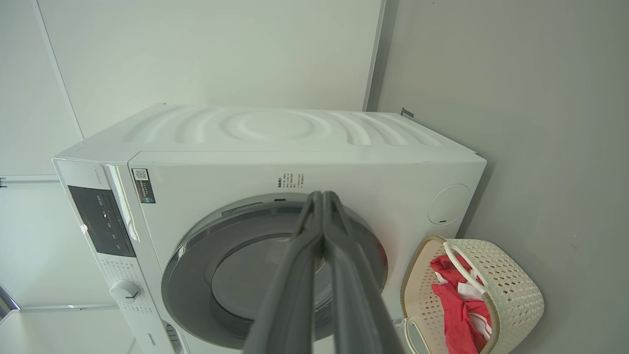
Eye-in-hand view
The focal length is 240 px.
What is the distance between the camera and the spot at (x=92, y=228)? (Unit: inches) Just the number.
16.4
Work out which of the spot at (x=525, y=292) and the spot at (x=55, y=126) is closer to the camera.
spot at (x=525, y=292)
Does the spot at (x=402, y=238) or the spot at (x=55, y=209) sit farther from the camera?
spot at (x=55, y=209)
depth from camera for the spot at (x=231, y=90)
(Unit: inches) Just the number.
34.8
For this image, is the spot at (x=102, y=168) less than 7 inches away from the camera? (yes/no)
No
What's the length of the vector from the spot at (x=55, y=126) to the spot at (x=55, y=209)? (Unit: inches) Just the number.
13.9
